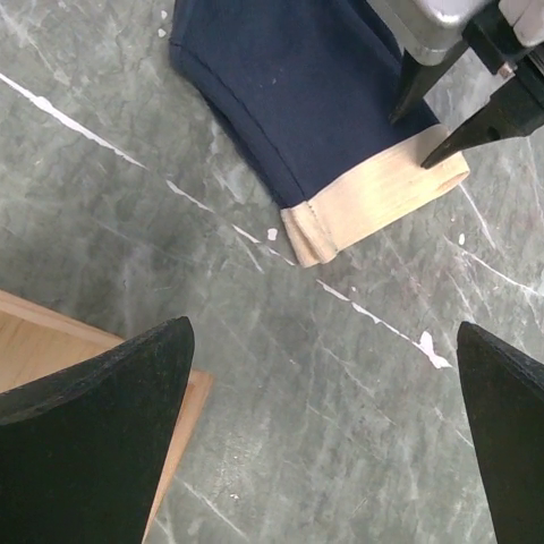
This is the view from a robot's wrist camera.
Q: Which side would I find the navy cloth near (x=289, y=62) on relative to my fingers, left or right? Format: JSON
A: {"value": "left"}
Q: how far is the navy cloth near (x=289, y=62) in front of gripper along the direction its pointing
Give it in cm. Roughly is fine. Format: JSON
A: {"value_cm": 20}
